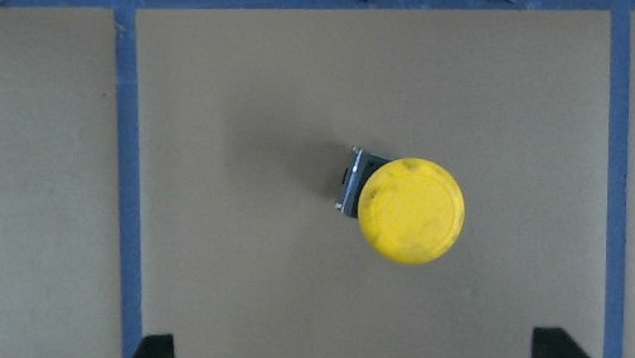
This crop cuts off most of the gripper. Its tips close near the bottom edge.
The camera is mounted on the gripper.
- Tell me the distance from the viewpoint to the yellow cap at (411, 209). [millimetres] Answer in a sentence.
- It's roughly 209 millimetres from the lens.
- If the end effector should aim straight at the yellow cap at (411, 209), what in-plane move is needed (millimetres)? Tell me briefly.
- Just 26 millimetres right and 27 millimetres up.
